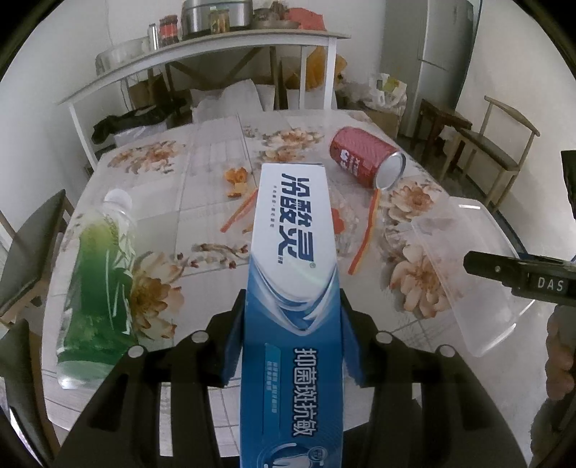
Give me the range from the camera to the point at (366, 112).
about 122.3 centimeters
What's the camera depth reading for the floral table seen at (201, 158)?
about 33.8 centimeters
what's the real distance the floral table seen at (201, 158) to the point at (114, 261)
about 25.5 centimeters
Estimate the camera's range to the point at (114, 261).
about 13.8 centimeters
depth check: the point at (297, 113) beyond the point at (169, 94)? Yes or no?
no
please estimate depth for the point at (370, 376)
about 6.0 centimeters
the camera and the point at (350, 251) more than 10 centimeters apart? Yes or no?
yes
